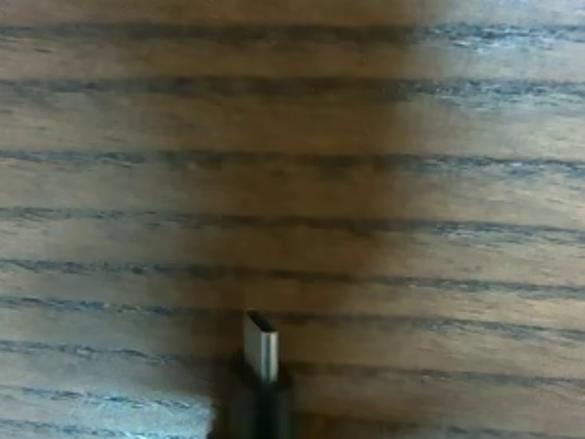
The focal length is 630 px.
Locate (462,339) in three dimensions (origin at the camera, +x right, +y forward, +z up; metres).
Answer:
(0.024, 0.088, -0.017)

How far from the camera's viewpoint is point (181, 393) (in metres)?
0.092

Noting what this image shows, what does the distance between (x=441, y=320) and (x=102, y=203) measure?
4.9cm

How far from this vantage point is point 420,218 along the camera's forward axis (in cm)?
8.4

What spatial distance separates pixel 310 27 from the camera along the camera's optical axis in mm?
77

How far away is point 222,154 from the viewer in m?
0.082

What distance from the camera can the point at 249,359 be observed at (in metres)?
0.089

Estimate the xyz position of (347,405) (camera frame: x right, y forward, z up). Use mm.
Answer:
(8, 91, -28)

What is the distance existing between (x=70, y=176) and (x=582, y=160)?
2.62 inches

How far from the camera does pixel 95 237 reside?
0.280 feet

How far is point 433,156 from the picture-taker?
8.1 cm

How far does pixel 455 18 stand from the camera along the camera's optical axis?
0.077 m

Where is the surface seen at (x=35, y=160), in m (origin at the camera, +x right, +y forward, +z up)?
(-0.034, 0.083, 0.008)

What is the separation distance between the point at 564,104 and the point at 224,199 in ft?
0.146

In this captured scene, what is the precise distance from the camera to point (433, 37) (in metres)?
0.077

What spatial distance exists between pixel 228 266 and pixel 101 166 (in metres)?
0.021

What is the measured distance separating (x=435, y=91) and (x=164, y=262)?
4.2cm

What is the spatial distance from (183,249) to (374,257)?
0.026 meters
